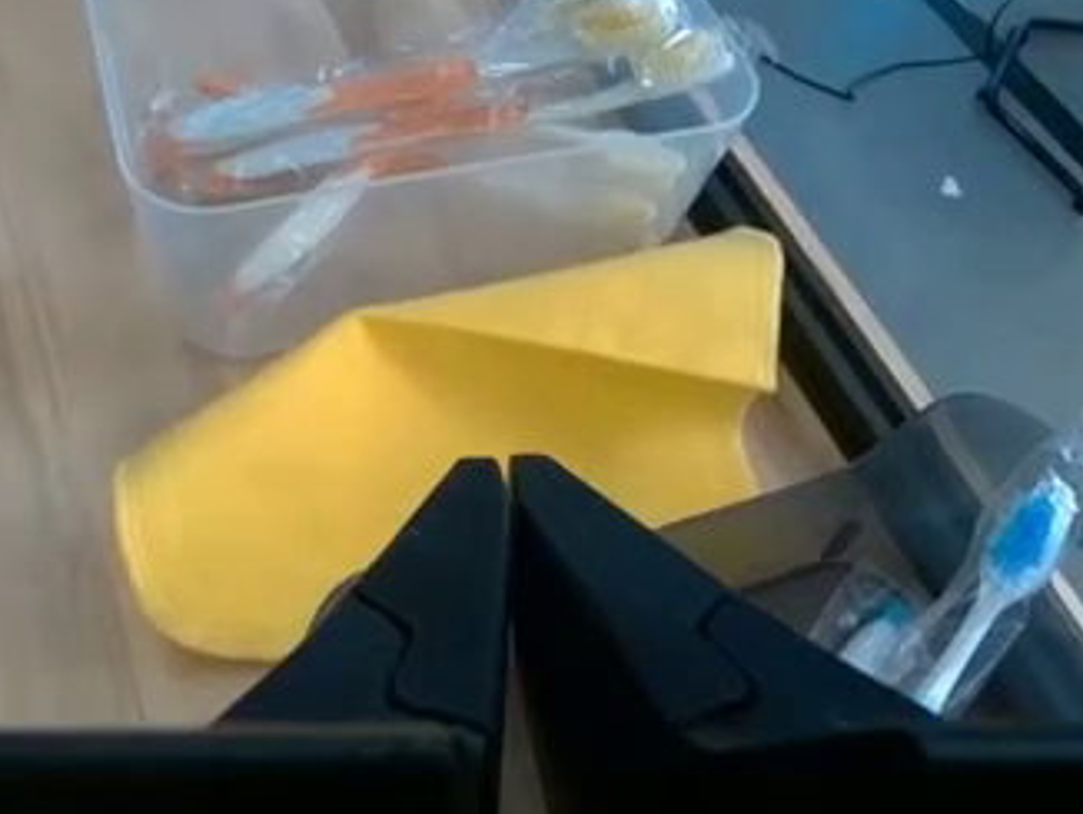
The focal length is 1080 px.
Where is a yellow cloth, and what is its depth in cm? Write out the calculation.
Position in the image: (599, 363)
Edge pixels: (124, 550), (775, 327)
Span in the image = √((775 - 124)² + (550 - 327)²) = 688 px
Actual span ≈ 20.1 cm
Distance from the camera = focal length · actual span / span in the image = 1080 · 20.1 / 688 = 31.6 cm
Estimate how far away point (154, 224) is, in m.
0.315
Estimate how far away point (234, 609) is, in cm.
28.9
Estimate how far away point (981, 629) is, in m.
0.250
